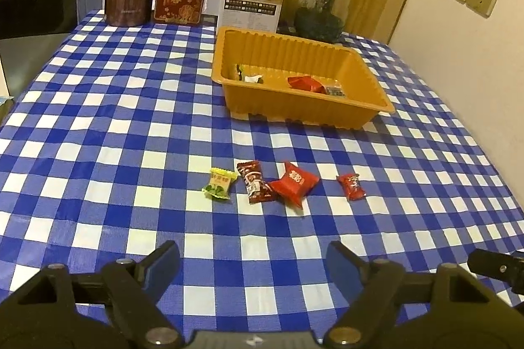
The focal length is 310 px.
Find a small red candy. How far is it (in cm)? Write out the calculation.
Pixel: (351, 187)
Endpoints: (346, 174), (357, 200)
Size in the image = √((357 - 346)² + (200 - 174)²) = 28 px
Physical size ≈ 3.5 cm
Depth = focal length × physical size / size in the image = 310 × 3.5 / 28 = 38.8 cm
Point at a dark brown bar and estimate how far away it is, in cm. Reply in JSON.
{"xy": [256, 182], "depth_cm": 34.5}
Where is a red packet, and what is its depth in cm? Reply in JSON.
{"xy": [294, 184], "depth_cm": 33.9}
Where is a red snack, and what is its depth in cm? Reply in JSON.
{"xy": [303, 82], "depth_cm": 49.9}
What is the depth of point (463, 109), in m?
0.593
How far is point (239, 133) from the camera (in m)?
0.422
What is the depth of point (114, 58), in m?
0.501
